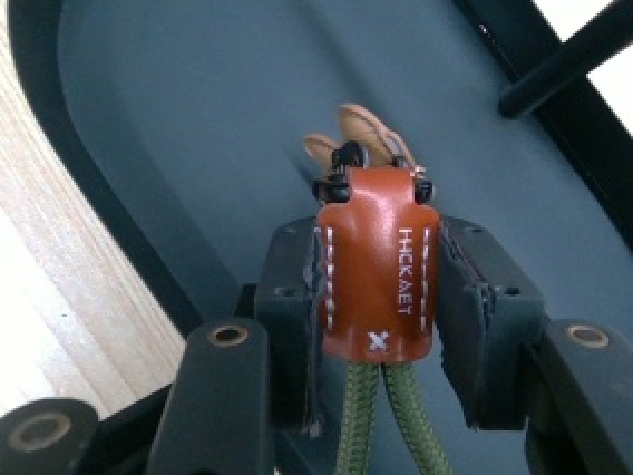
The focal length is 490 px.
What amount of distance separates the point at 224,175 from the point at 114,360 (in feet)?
0.251

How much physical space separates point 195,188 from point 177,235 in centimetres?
1.8

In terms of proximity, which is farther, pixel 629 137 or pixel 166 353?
pixel 166 353

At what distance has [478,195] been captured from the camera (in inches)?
7.12

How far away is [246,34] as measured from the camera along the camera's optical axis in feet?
0.602

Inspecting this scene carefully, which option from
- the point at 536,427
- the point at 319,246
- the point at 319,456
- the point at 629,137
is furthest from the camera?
the point at 319,456

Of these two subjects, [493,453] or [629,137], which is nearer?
[629,137]

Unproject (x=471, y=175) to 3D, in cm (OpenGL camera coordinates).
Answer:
(5.9, 2.4, -18.1)

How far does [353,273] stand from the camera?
0.093 m

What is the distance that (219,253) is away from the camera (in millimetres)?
178

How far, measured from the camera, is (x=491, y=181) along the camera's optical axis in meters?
0.181

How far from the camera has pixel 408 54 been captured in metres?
0.184

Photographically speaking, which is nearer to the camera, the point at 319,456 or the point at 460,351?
the point at 460,351

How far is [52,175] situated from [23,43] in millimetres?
45

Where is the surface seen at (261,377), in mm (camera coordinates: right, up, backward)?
(-7, -18, -62)

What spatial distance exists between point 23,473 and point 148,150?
0.475 feet

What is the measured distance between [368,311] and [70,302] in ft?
0.419

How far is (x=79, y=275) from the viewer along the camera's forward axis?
17.6cm

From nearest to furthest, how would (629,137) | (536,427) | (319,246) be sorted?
(536,427) < (319,246) < (629,137)

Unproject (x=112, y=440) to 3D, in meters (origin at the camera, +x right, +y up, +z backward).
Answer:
(-0.026, -0.026, -0.063)

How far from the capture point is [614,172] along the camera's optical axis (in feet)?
0.552

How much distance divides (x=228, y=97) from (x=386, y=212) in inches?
4.42

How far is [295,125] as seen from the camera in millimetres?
182
